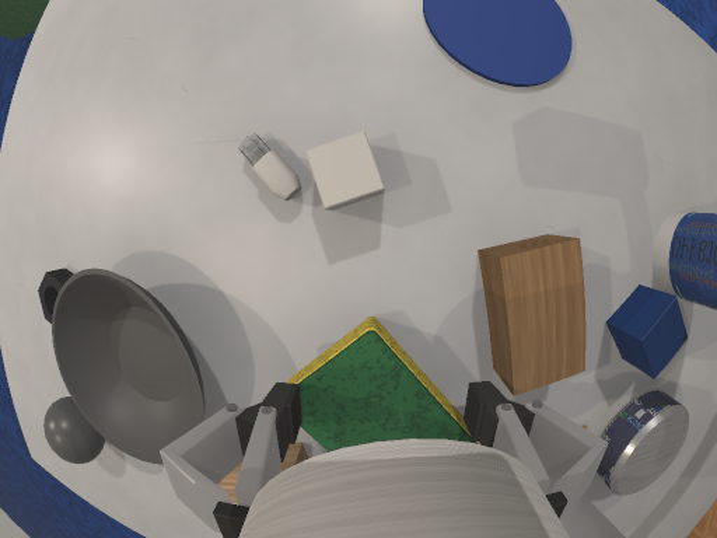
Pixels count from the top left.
Measured point to point, the block at (535,310) and the sponge at (373,394) are 8.6 cm apart.
From the cube at (345,171) to the point at (644,297) it is 19.2 cm.
The range from the camera to the block at (535,310) is 13.5 cm.
In the depth comparison of the bowl at (126,363) and the cube at (345,171), the closer one is the cube.
The can at (643,442) is at a depth of 14.2 cm.
From the lens, the point at (242,402) is about 18.6 cm away.
The point at (263,149) appears at a camera distance of 15.2 cm.
